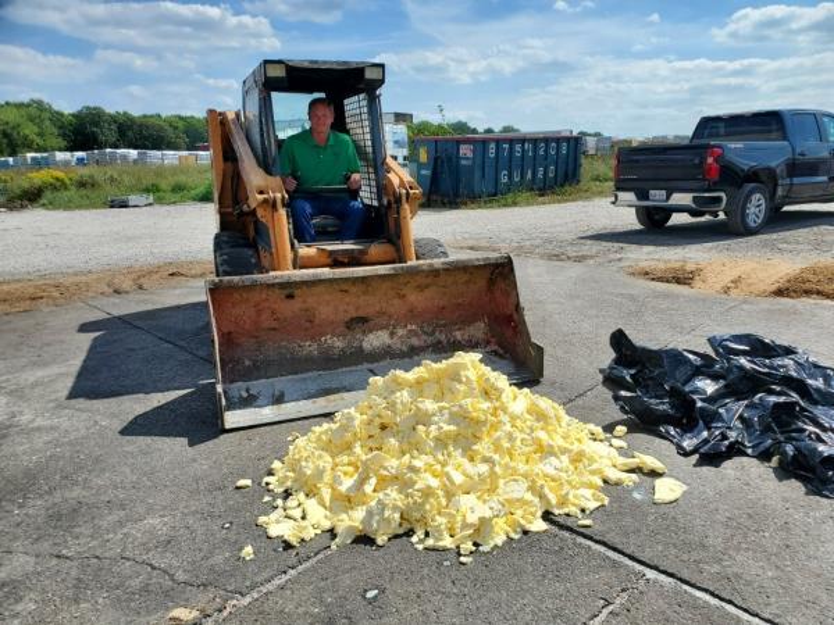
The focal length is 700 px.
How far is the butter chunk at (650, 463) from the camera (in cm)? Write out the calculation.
Edges: (633, 457), (665, 466)
Real span ≈ 18.3 cm
Apparent span = √((665 - 633)² + (466 - 457)²) = 33 px
Depth = focal length × real span / apparent span = 700 × 18.3 / 33 = 388.2 cm
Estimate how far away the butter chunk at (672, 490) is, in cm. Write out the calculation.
Edges: (652, 489), (687, 489)
Real span ≈ 17.8 cm
Apparent span = 687 - 652 = 35 px
Depth = focal length × real span / apparent span = 700 × 17.8 / 35 = 356.0 cm
